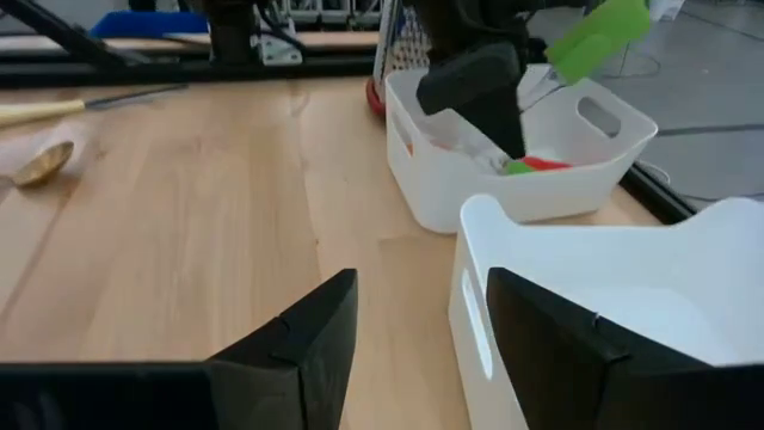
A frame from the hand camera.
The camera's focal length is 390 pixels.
Compared with the gripper, is the gold ladle farther left?
Answer:
yes
Image-frame direction for moving the white bin at (438, 177) into line with the gripper: left or right?
Answer:
left
